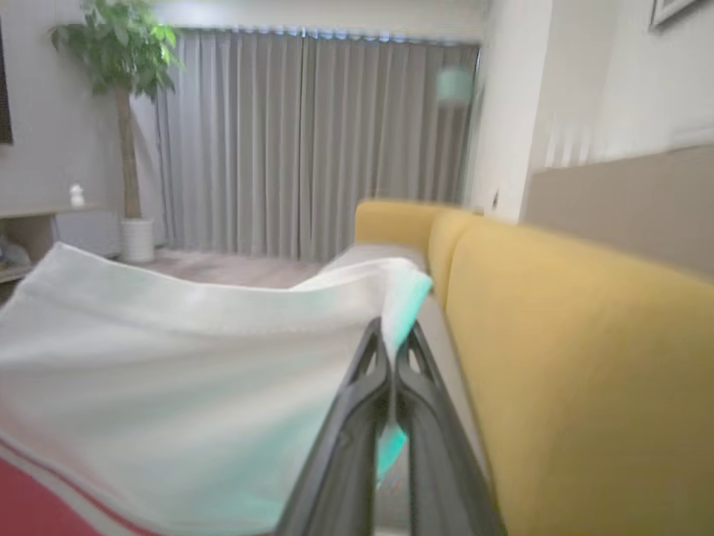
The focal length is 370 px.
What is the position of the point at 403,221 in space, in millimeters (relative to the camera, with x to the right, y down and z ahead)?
(363, -358, 2870)

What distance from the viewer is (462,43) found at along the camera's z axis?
130.48 inches

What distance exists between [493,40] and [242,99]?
7.476ft

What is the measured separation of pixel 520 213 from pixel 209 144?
3.215 meters

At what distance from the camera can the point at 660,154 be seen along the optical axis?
71.0cm

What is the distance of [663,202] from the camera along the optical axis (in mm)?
680

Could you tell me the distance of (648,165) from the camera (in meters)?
0.744

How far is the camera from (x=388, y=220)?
2927 mm

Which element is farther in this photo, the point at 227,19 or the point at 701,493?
the point at 227,19

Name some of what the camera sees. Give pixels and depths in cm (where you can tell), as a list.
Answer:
- garment [173,387]
- beige wall panel [694,202]: 60.0 cm
- yellow sofa backrest [597,357]: 40.8 cm

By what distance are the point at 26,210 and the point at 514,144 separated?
9.103 ft

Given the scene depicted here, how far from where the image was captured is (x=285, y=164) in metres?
3.740

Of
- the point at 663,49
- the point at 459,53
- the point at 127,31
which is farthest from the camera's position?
the point at 459,53

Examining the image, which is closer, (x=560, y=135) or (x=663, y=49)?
(x=663, y=49)

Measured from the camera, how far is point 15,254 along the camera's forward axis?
2.341 metres

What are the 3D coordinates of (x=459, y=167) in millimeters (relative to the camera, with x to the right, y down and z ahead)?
(989, -970, 3554)

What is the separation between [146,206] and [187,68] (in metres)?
1.354

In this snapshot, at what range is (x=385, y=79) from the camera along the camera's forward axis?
136.55 inches
